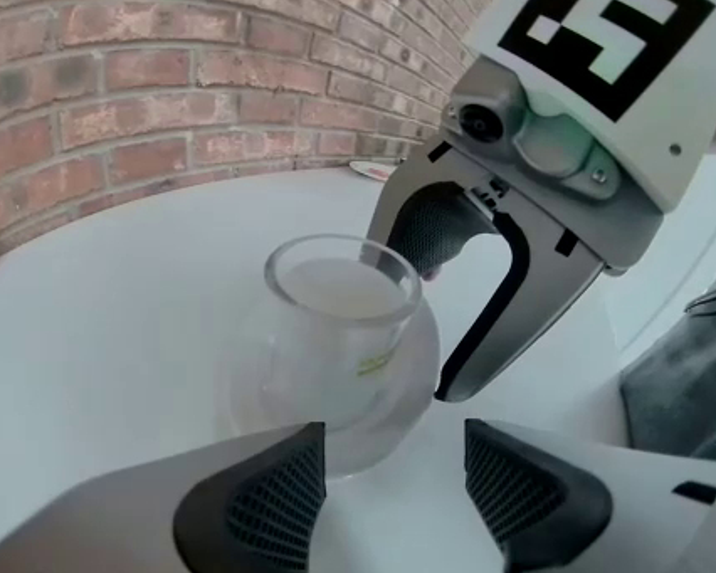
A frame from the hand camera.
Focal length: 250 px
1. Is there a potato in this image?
no
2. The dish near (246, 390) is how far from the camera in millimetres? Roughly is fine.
Its depth is about 129 mm.
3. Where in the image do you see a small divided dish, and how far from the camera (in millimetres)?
There isn't a small divided dish in this view.
